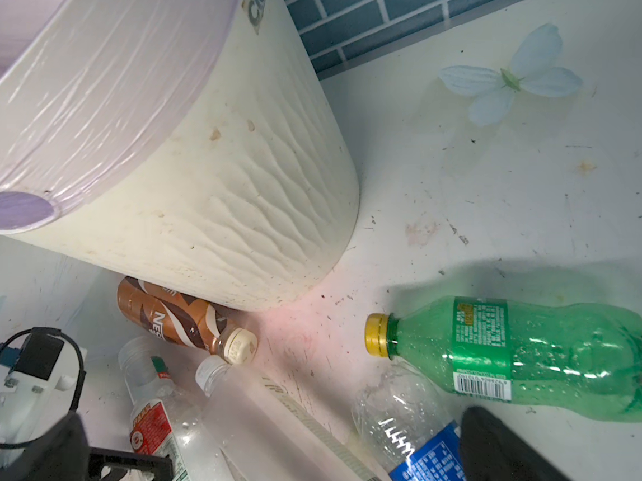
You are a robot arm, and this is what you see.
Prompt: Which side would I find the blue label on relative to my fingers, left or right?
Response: Right.

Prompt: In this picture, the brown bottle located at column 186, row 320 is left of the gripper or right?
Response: Left.

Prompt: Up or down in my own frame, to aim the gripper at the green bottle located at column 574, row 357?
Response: Down.

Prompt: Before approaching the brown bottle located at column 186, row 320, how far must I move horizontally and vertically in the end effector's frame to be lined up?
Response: Left by 7.9 centimetres / down by 17.4 centimetres.

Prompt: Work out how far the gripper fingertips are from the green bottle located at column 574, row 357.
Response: Approx. 21.6 centimetres.

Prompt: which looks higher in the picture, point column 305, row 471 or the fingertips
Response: The fingertips.

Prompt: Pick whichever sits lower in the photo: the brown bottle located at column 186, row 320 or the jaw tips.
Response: The jaw tips.

